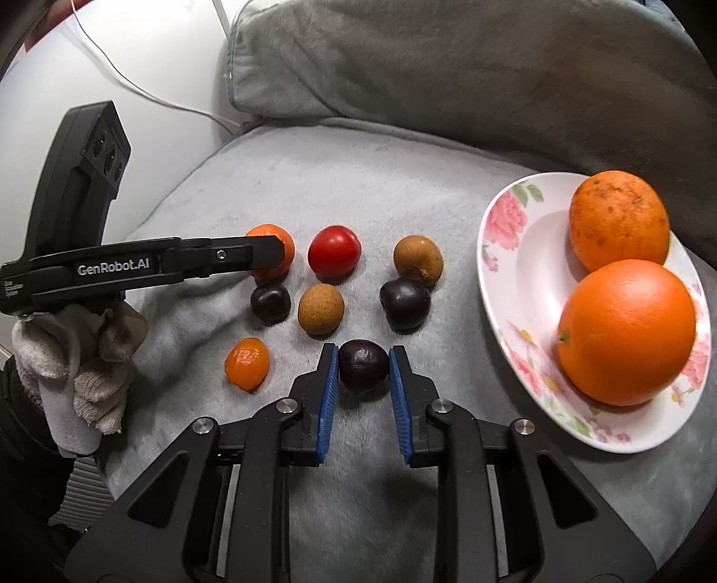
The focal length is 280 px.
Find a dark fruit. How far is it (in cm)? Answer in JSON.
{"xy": [362, 364], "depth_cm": 11.2}
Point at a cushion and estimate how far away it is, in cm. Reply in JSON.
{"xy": [448, 58], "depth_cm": 16.6}
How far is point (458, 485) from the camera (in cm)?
4.7
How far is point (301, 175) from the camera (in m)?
0.26
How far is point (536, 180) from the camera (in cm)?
14.8
